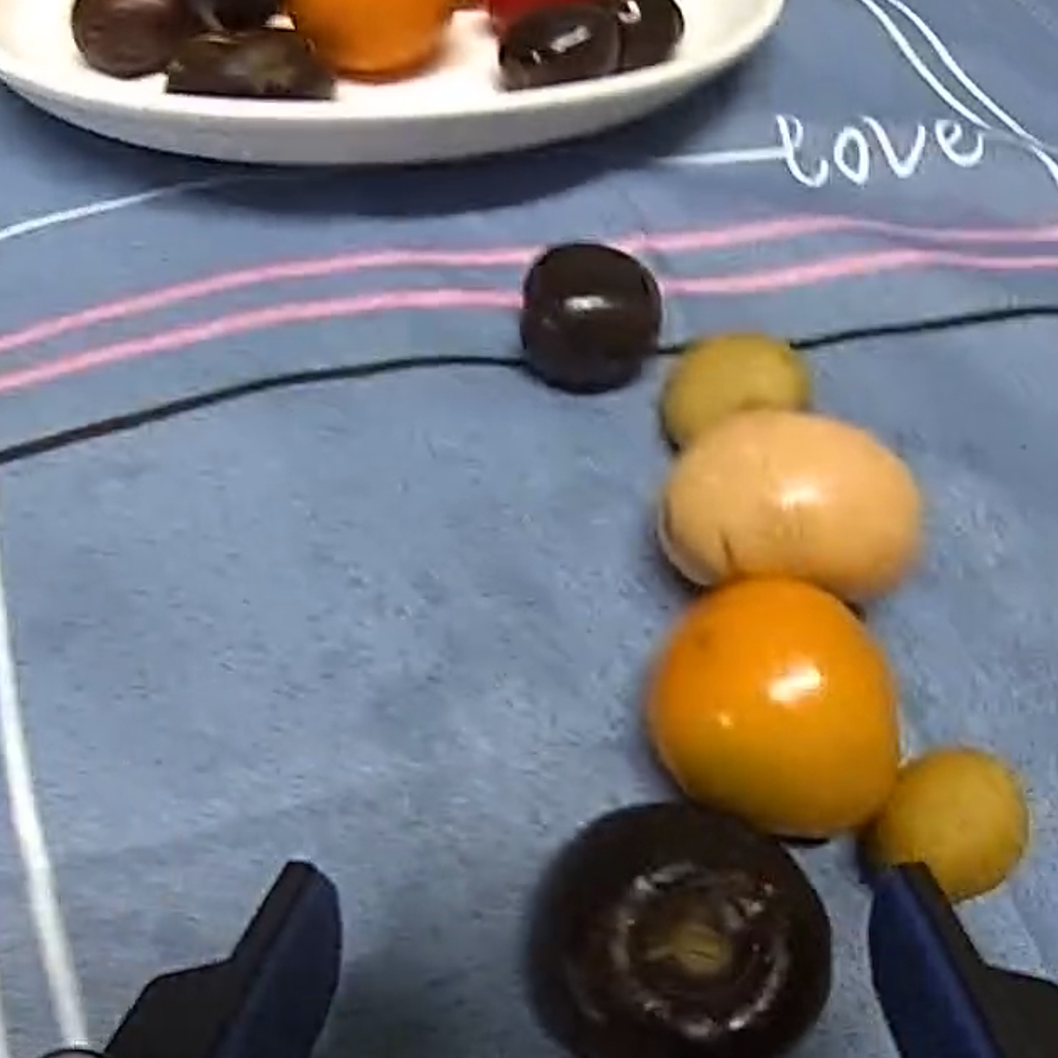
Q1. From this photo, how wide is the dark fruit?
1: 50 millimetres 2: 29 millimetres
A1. 2

